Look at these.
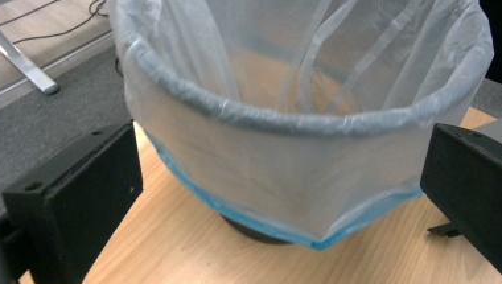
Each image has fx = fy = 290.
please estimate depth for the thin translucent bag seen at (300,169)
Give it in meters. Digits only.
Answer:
0.148
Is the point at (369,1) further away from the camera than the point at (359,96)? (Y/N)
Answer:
N
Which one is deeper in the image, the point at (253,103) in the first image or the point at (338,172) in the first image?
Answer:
point at (253,103) in the first image
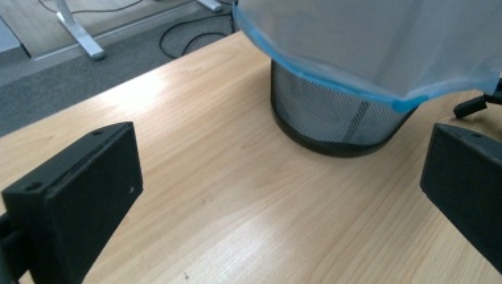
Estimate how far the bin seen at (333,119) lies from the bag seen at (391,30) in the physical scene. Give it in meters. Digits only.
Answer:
0.133
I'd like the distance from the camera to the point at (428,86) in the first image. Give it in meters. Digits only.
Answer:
0.188
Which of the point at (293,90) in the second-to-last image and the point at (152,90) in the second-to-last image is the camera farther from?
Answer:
point at (293,90) in the second-to-last image
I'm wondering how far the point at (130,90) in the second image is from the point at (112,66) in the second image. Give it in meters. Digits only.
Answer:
1.163
